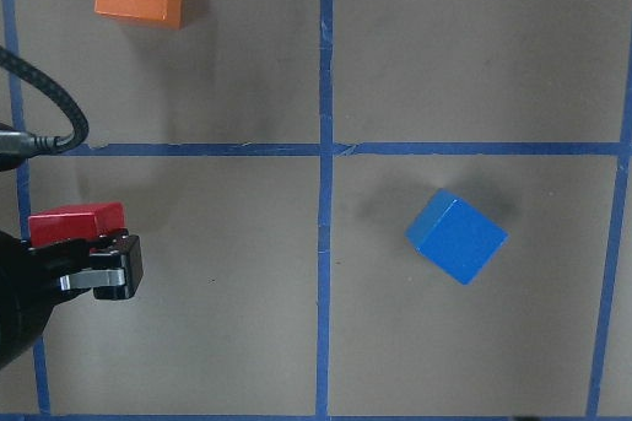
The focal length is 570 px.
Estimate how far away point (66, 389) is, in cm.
50.4
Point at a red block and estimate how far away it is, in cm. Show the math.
Pixel: (71, 221)
Edge pixels: (30, 228), (123, 217)
Size in the image = √((123 − 30)² + (228 − 217)²) = 94 px
Physical size ≈ 6.4 cm
Depth = focal length × physical size ÷ size in the image = 570 × 6.4 ÷ 94 = 38.8 cm
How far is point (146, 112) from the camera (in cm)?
45.2
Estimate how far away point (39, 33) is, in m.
0.441
